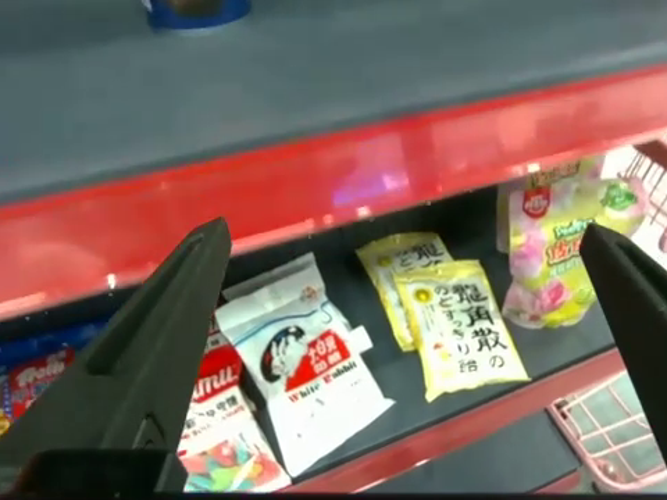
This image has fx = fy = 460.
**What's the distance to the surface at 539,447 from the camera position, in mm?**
849 mm.

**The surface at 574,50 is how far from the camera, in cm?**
23.9 cm.

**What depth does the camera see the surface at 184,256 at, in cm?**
11.3 cm.

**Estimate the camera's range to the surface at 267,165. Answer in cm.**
19.8 cm.

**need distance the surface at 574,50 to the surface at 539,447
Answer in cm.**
83.1 cm.

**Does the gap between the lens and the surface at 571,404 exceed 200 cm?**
No.

